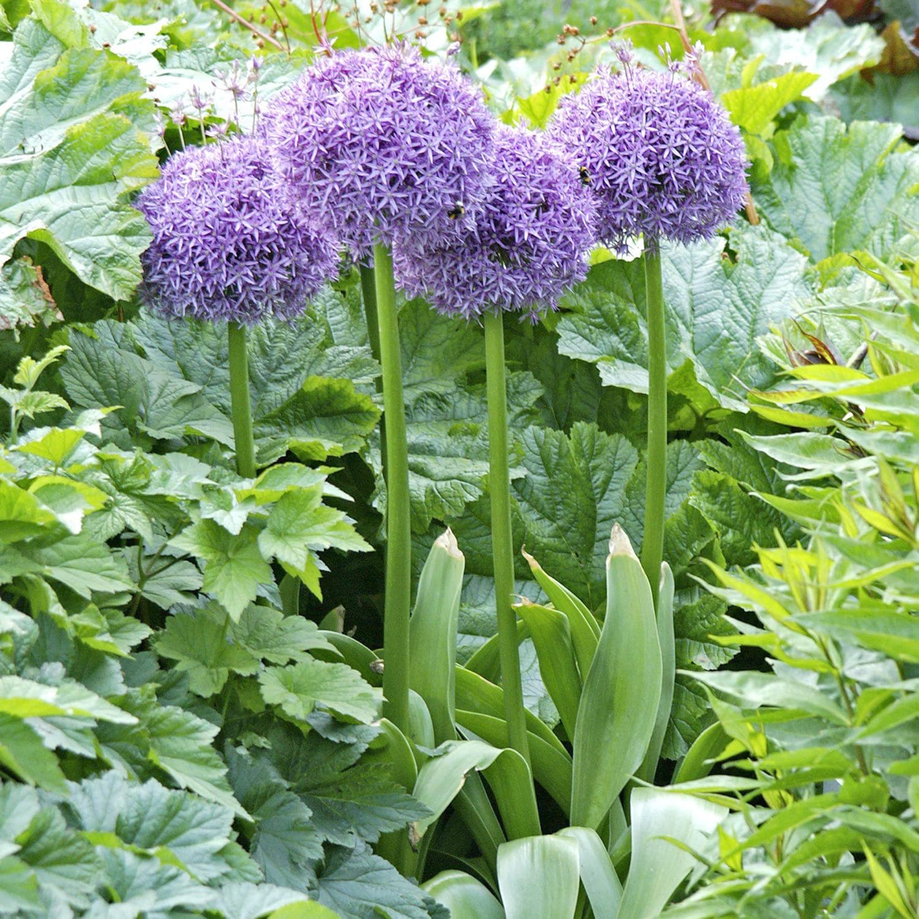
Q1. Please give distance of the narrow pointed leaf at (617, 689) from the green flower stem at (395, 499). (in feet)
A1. Roughly 0.8ft.

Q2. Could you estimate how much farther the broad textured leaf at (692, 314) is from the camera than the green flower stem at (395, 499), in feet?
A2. Roughly 1.5ft.

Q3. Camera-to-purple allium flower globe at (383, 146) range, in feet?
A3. Roughly 3.7ft.

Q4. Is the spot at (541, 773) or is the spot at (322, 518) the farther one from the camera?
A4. The spot at (541, 773).

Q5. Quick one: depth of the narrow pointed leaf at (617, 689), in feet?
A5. Roughly 4.3ft.

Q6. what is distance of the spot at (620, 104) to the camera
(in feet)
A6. Roughly 4.1ft.

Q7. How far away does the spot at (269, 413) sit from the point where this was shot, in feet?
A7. Roughly 4.6ft.

